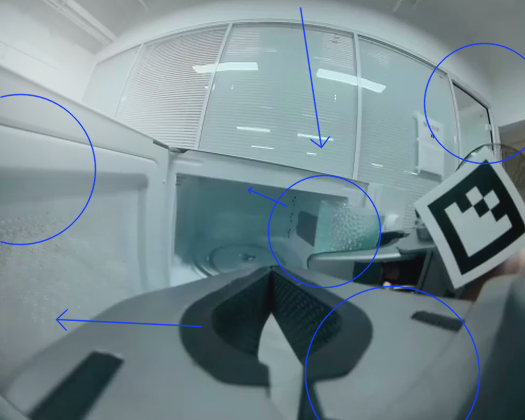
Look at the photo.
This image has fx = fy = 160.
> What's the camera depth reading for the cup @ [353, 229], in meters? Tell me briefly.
Roughly 0.145 meters from the viewpoint.
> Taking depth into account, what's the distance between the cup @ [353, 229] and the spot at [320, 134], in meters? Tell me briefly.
Approximately 0.907 meters.
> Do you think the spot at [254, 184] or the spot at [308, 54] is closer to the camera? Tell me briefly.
The spot at [254, 184] is closer to the camera.
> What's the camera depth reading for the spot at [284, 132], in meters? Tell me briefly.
It's roughly 0.894 meters from the lens.
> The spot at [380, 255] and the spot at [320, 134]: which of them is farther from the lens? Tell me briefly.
The spot at [320, 134] lies farther out.
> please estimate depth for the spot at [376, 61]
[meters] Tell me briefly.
That's 0.714 meters.
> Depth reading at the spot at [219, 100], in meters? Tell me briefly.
Around 0.914 meters.
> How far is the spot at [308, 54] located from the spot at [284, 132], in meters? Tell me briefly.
Approximately 0.641 meters.
